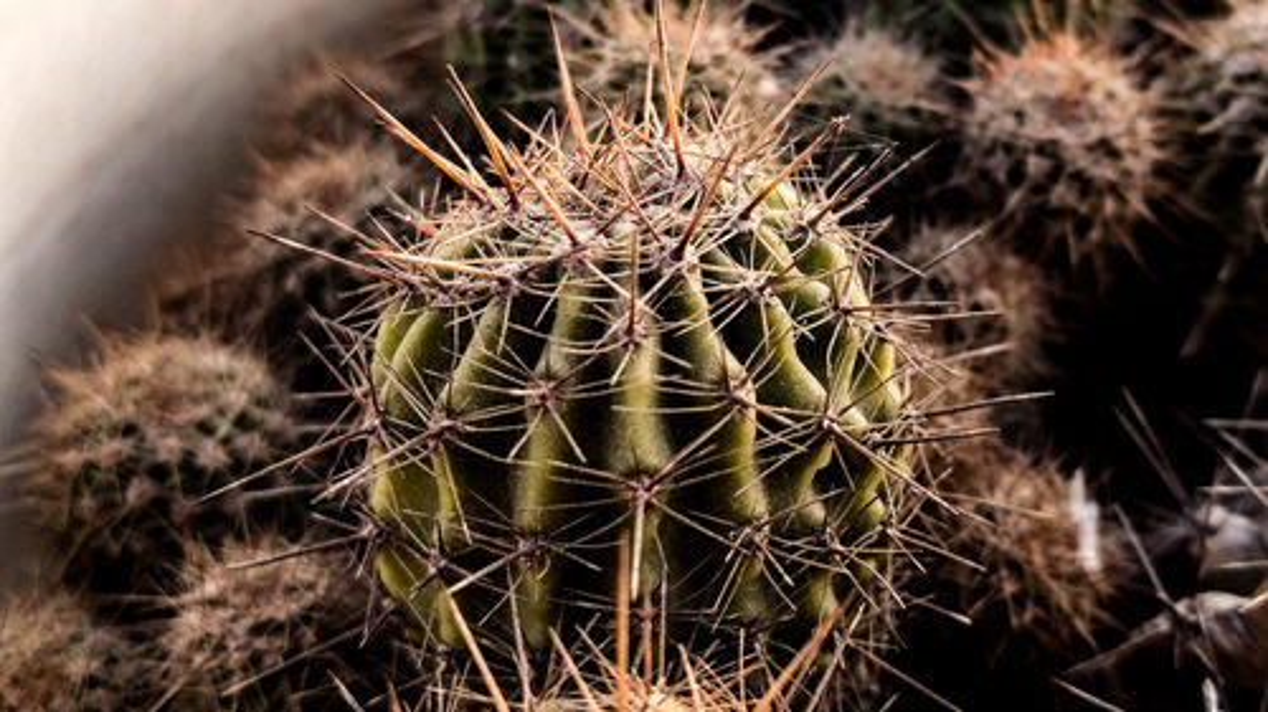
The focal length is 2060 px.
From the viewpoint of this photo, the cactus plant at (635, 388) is 445mm away.
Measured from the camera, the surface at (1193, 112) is 626mm away.
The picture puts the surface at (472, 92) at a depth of 645mm.
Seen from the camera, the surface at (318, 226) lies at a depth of 596mm.
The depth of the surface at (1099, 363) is 637mm.
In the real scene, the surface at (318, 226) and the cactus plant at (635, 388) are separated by 182mm, point to point.
